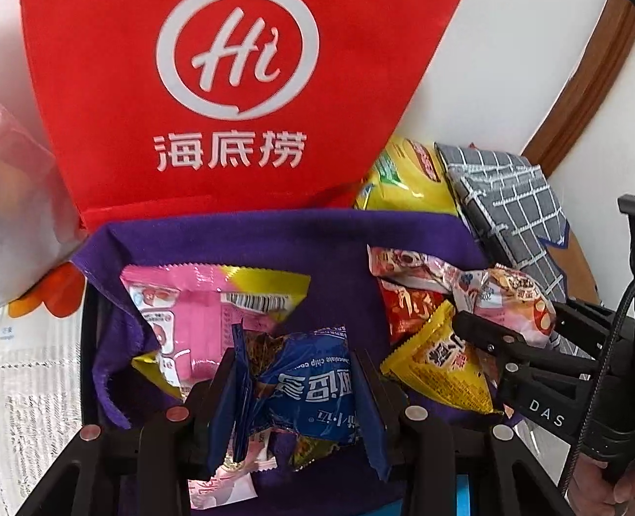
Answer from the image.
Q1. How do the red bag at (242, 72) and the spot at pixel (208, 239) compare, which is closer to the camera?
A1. red bag at (242, 72)

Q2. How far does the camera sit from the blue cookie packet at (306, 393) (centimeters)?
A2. 9.7

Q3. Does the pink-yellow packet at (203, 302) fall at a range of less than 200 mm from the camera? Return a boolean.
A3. True

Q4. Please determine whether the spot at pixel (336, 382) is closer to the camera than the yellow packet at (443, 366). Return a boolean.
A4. True

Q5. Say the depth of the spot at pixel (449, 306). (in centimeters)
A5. 20.7

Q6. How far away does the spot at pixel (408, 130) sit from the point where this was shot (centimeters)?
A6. 35.2

